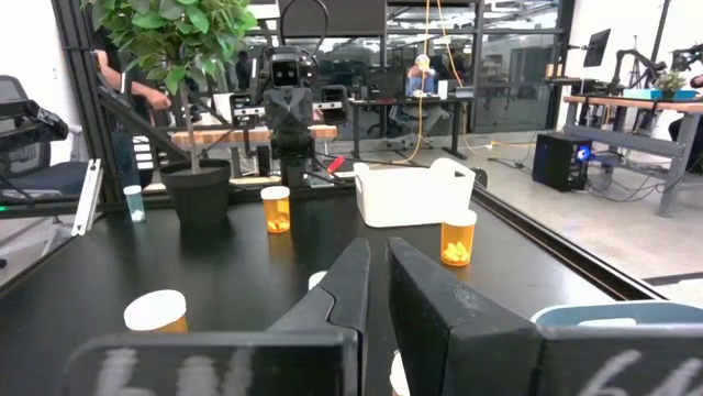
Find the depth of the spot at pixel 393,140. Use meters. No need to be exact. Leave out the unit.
4.97
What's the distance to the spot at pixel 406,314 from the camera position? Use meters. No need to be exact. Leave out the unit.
0.08
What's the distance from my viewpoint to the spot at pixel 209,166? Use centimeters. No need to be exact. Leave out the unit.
68
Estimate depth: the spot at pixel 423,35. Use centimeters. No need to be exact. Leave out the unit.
482
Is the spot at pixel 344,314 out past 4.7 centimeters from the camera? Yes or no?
yes
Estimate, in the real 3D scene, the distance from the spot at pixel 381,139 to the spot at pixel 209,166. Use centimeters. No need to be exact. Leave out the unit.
445
